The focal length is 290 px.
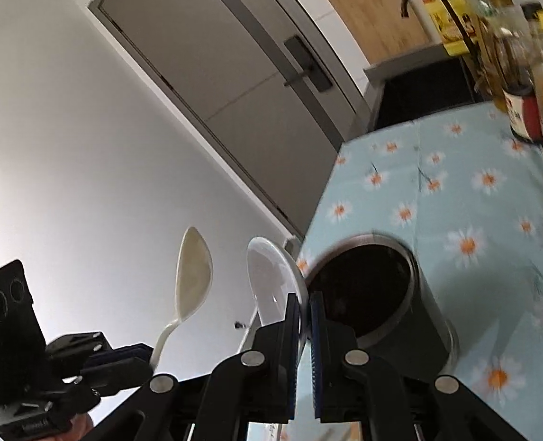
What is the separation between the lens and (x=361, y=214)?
0.512m

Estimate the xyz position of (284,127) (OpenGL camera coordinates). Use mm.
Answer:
(59, 466, -1412)

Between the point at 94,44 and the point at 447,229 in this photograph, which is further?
the point at 94,44

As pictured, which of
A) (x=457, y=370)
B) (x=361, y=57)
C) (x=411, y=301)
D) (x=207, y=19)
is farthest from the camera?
(x=207, y=19)

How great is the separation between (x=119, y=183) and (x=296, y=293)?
142.4 cm

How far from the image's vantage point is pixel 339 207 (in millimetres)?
567

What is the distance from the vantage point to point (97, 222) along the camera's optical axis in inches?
46.86

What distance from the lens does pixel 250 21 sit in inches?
40.13

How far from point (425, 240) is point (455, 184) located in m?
0.120

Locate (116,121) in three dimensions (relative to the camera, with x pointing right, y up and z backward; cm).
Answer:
(-82.1, 51.5, -131.2)

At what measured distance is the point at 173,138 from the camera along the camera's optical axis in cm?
155.5

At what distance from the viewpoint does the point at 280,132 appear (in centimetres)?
144.5

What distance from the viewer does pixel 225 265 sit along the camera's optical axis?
169.4cm

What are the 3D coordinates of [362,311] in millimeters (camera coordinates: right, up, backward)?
(84, -86, -255)

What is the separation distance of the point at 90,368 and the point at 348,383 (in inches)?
5.84

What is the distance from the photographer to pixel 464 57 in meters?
0.676

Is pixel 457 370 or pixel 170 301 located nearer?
pixel 457 370

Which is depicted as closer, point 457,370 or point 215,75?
point 457,370

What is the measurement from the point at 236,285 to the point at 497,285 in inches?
62.19

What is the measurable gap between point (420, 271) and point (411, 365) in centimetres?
8.7

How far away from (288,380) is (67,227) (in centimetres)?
137.1

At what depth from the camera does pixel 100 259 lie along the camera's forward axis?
1.170m

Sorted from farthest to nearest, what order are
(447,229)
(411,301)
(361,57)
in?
(361,57)
(447,229)
(411,301)
